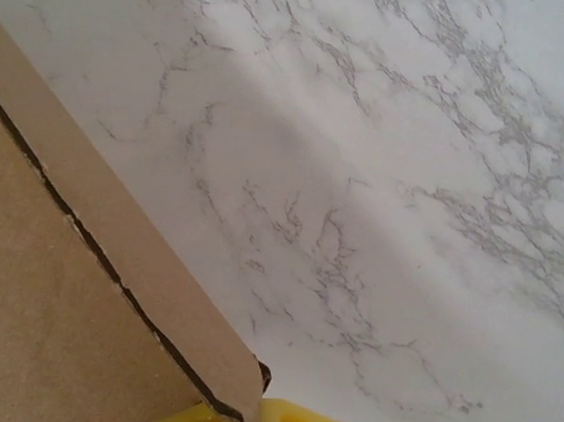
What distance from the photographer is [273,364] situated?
27.0 centimetres

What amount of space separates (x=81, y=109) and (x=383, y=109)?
7.82 inches

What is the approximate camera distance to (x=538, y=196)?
1.170 feet

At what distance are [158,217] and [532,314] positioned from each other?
0.246m

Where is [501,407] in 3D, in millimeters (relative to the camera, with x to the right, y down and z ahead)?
(132, 119, 297)

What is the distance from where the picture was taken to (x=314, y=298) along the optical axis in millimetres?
289

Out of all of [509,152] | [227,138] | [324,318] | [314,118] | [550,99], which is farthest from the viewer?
[550,99]

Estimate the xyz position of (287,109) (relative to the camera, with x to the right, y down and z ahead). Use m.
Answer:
(0.003, -0.066, 0.326)

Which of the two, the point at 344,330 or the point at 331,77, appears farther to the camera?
the point at 331,77

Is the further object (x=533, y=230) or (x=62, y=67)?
(x=533, y=230)

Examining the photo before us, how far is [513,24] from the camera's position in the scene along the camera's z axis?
406 millimetres

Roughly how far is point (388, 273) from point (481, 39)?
0.211 m

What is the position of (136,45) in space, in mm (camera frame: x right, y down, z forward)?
(-94, -107, 313)

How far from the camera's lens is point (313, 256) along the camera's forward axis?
29.7 cm

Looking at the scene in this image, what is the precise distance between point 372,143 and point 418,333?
127mm

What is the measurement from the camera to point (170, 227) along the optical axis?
28.0 centimetres

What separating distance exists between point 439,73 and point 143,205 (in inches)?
9.28

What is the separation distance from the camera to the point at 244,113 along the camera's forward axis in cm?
31.7

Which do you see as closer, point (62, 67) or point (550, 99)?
point (62, 67)

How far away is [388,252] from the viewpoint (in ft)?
1.020

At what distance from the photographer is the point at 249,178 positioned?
303 mm

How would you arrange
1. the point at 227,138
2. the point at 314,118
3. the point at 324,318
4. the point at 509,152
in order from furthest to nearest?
the point at 509,152 → the point at 314,118 → the point at 227,138 → the point at 324,318

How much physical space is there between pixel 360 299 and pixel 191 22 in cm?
21.2
